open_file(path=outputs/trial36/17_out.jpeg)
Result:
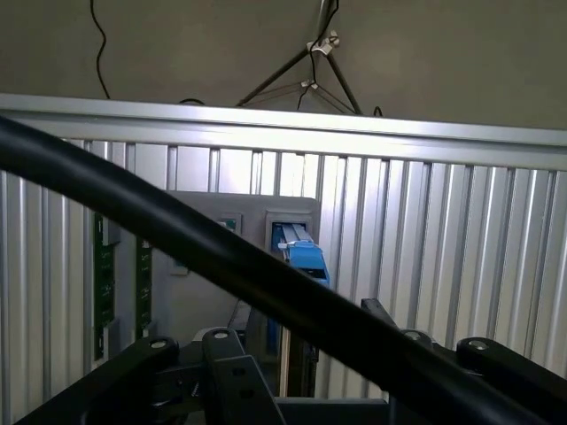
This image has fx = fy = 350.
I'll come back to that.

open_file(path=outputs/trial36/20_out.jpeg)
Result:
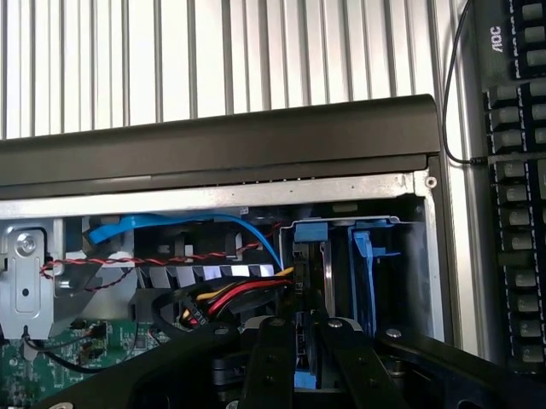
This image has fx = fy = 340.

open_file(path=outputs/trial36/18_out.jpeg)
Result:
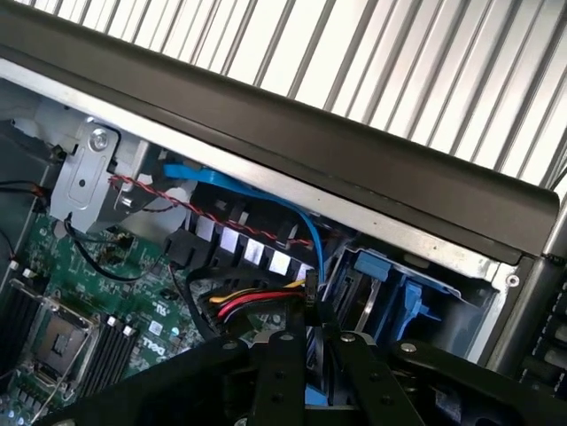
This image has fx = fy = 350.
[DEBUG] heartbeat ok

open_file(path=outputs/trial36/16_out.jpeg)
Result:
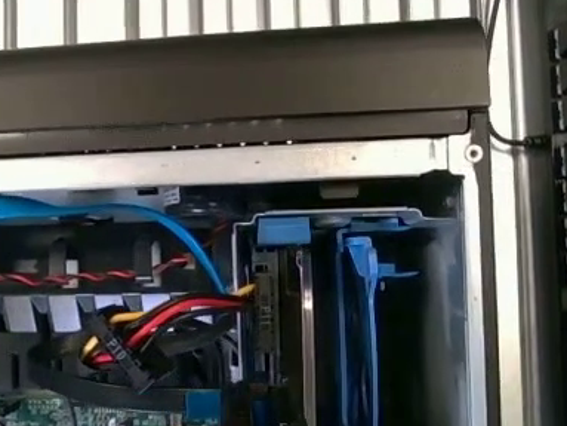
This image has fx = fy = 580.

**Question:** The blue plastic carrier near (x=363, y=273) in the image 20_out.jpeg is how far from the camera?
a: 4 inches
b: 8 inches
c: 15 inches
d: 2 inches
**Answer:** b: 8 inches

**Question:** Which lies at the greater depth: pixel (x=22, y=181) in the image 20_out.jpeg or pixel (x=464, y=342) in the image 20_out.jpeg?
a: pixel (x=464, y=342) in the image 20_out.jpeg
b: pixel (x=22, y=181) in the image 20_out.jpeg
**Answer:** a: pixel (x=464, y=342) in the image 20_out.jpeg

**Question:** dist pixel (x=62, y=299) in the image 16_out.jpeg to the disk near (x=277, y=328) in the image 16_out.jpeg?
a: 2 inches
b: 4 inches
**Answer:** b: 4 inches

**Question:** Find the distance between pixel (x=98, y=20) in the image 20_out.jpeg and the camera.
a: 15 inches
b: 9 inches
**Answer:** a: 15 inches

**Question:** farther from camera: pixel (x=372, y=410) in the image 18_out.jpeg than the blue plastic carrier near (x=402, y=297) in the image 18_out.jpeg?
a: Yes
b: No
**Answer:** b: No

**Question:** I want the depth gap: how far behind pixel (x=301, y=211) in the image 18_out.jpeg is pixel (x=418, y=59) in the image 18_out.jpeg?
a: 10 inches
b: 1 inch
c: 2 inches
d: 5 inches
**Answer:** d: 5 inches

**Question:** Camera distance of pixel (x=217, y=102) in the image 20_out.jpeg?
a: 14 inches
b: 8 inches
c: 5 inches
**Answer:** a: 14 inches

